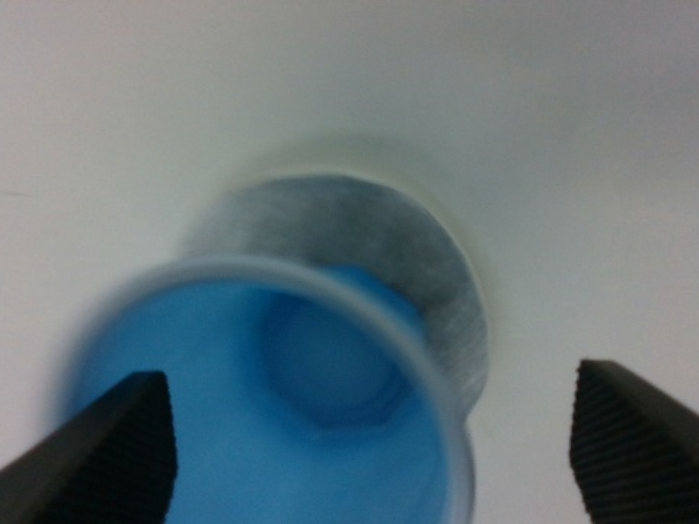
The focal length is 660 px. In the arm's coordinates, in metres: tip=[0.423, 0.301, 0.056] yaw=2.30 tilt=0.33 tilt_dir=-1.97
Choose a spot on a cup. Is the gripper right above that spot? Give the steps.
Cup: pixel (305, 363)
Going straight down, the gripper lands at: (400, 379)
Gap right in the picture ~ -0.025 m
Gap up in the picture ~ 0.004 m
Picture right, in the arm's axes = (cos(yaw), sin(yaw)) = (cos(2.30), sin(2.30)) = (-0.666, 0.746)
Picture up, in the arm's axes = (-sin(yaw), cos(yaw)) = (-0.746, -0.666)
Move = gap right * picture right + gap up * picture up = -0.025 * (-0.666, 0.746) + 0.004 * (-0.746, -0.666) = (0.014, -0.021) m
Goal = tip + move = (0.423, 0.301) + (0.014, -0.021) = (0.437, 0.280) m
Length of the move = sqrt(0.014**2 + (-0.021)**2) = 0.025 m
Lined up (within 0.02 m)? 0.025 >= 0.02, so no
